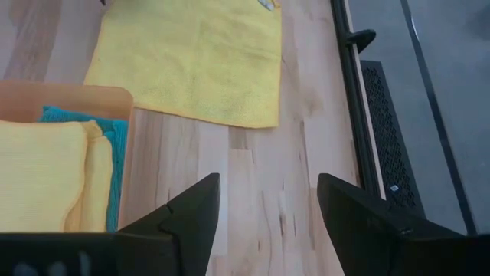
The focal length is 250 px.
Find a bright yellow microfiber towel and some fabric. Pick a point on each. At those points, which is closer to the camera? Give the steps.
Bright yellow microfiber towel: pixel (187, 52), depth ≈ 41.0 cm
Fabric: pixel (43, 148), depth ≈ 28.5 cm
Compare the depths: 28.5 < 41.0
Closer: fabric
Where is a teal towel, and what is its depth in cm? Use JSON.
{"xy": [112, 126], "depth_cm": 31.1}
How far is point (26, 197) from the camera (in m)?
0.267
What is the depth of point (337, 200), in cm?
8.8
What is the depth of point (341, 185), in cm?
9.0
